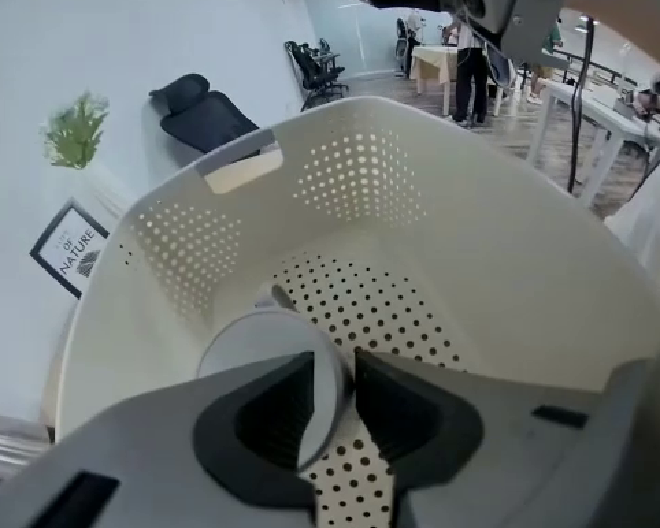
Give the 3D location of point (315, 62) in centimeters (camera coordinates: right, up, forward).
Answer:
(-21.9, 314.4, 239.3)

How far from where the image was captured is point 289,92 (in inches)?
86.67

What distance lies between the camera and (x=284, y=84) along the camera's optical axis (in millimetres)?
2021

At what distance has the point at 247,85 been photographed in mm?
1324

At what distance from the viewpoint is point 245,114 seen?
134.4cm

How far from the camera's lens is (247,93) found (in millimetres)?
1335

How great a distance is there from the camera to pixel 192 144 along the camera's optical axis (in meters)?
0.677

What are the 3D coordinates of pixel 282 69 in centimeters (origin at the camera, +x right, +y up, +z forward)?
(-60.1, 247.9, 196.5)

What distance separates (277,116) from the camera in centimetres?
189.2

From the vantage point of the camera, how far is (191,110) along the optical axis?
674mm

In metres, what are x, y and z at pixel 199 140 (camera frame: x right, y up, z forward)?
(-0.555, 0.520, 0.700)

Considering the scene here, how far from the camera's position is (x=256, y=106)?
4.890 feet
